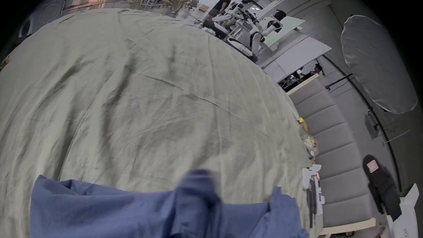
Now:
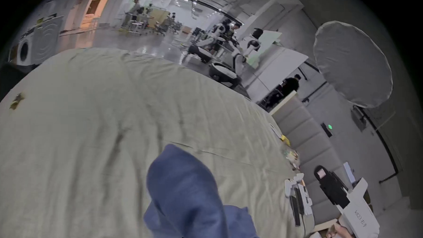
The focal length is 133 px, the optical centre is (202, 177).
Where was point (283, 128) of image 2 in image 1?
[300, 111]
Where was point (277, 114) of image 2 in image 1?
[295, 95]
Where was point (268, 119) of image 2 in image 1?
[285, 97]
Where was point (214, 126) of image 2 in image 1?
[221, 76]
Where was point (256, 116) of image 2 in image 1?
[273, 88]
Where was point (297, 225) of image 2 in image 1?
[310, 226]
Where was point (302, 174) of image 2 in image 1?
[319, 166]
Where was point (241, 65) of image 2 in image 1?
[258, 45]
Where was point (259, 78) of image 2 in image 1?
[276, 61]
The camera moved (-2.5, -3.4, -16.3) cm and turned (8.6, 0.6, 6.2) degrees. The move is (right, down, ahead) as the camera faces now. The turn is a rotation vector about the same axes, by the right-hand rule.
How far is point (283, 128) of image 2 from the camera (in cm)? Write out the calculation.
Match in image 1: (300, 111)
Lens distortion: too large to triangulate
Depth by eye ≈ 104.0 cm
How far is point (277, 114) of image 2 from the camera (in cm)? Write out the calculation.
Match in image 1: (295, 95)
Lens distortion: too large to triangulate
Depth by eye ≈ 110.1 cm
